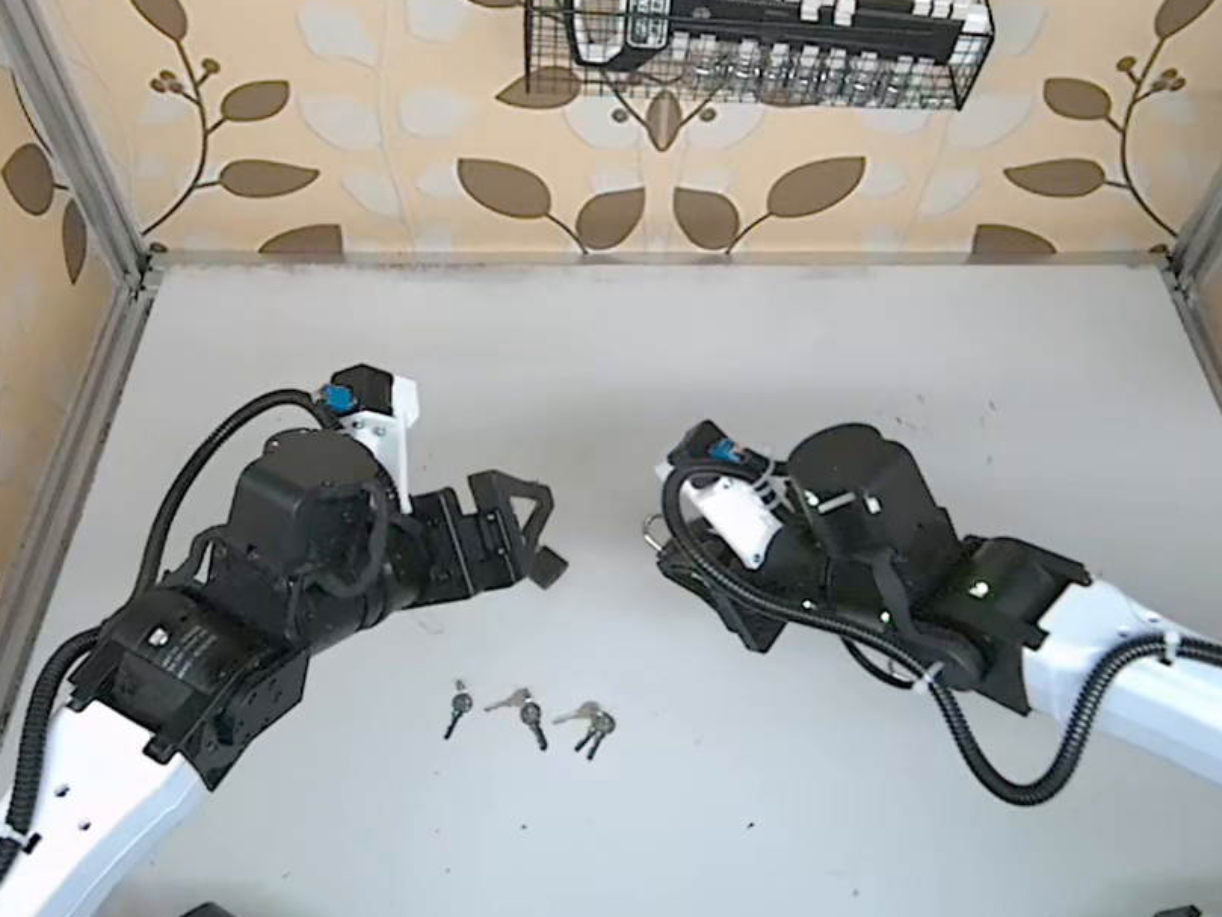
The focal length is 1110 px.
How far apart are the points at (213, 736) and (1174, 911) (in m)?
0.587
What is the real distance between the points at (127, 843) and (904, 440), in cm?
80.5
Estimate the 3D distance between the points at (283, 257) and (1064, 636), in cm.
94.7
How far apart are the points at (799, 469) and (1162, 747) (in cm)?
22.2
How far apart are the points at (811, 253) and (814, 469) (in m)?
0.669
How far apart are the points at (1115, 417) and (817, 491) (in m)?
0.618
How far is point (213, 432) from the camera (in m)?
0.685
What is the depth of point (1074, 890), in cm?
85.0
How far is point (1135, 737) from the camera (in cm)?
53.3
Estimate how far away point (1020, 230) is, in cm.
124.5
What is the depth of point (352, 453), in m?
0.557
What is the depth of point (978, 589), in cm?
58.8
